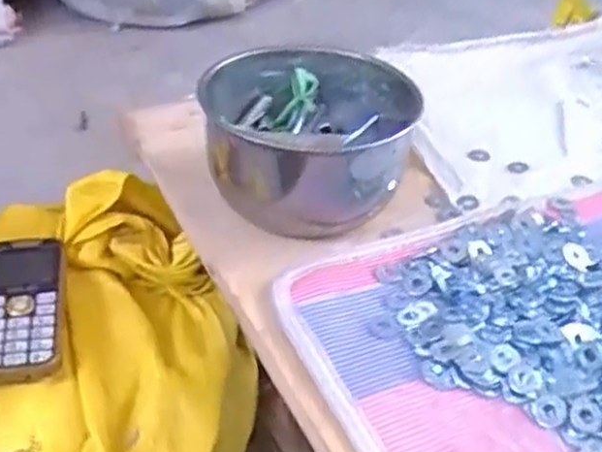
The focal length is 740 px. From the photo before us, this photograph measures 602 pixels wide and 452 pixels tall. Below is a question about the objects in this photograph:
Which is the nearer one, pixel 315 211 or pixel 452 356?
pixel 452 356

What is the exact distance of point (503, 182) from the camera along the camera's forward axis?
0.651 m

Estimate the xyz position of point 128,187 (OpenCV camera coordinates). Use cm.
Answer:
(-14.1, -3.1, 60.9)

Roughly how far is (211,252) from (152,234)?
0.090 meters

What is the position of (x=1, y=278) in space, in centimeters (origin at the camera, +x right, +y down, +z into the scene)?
(-22.4, 4.0, 55.8)

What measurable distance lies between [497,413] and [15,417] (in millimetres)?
311

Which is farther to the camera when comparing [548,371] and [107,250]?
[107,250]

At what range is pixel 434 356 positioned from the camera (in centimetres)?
46.2

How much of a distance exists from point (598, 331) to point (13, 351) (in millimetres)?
388

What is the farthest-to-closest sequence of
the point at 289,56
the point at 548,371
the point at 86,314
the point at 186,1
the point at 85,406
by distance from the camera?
the point at 186,1
the point at 289,56
the point at 86,314
the point at 85,406
the point at 548,371

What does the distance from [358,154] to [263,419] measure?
250 millimetres

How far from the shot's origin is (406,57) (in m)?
0.864

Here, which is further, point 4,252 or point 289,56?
point 289,56

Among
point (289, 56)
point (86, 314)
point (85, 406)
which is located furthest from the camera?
point (289, 56)

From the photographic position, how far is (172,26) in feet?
7.049

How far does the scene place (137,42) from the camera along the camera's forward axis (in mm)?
2072

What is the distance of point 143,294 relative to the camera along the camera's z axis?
0.622 meters

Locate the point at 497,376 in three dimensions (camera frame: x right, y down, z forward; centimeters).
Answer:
(12.1, 9.3, 45.1)

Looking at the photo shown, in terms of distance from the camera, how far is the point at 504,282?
19.97 inches

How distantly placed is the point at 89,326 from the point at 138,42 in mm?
1643

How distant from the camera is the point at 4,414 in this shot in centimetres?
49.0

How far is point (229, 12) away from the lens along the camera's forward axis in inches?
93.91

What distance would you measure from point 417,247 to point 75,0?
1.661 m
